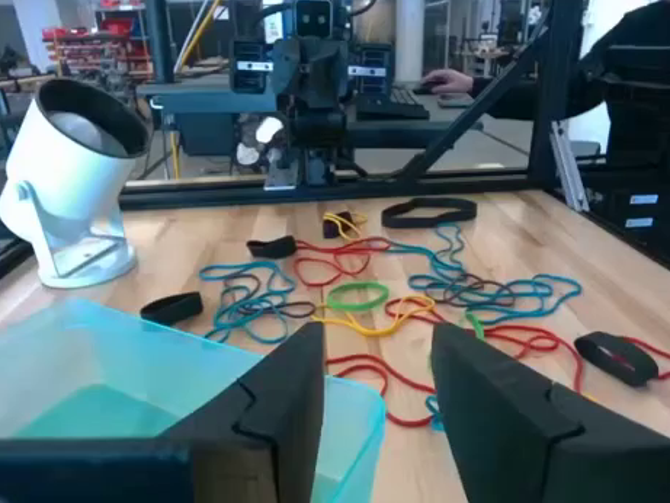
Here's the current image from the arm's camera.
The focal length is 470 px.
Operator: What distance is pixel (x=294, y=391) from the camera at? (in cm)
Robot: 7 centimeters, roughly.
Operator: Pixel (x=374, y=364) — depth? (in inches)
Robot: 16 inches, roughly.
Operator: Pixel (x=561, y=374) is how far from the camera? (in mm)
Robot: I'd say 397 millimeters.
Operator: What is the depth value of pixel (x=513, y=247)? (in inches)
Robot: Looks like 24 inches.
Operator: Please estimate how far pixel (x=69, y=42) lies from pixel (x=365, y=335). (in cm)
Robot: Close to 415 centimeters.
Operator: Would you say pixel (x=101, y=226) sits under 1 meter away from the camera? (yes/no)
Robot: Yes
